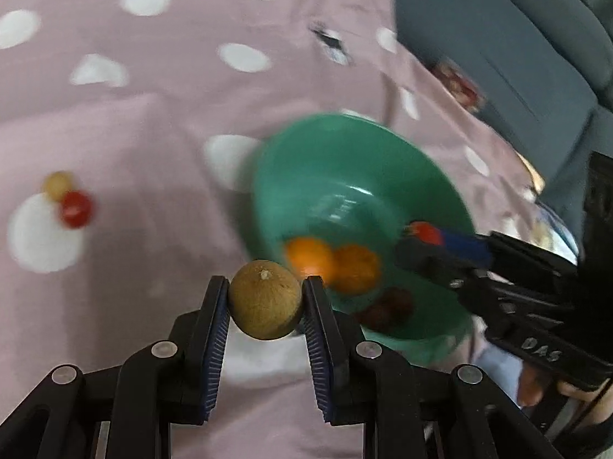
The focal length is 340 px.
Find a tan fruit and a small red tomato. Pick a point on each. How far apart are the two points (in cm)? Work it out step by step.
Tan fruit: pixel (265, 292), depth ≈ 10.9 cm
Small red tomato: pixel (76, 208), depth ≈ 22.3 cm
Difference across the image ≈ 14.3 cm
Depth difference = 22.3 - 10.9 = 11.4 cm
Total distance = √(difference across the image² + depth difference²) = √(14.3² + 11.4²) = 18.3 cm
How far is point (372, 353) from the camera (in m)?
0.077
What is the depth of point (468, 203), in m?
0.453
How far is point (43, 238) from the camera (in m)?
0.221
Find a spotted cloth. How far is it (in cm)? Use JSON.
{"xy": [127, 37], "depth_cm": 38.1}
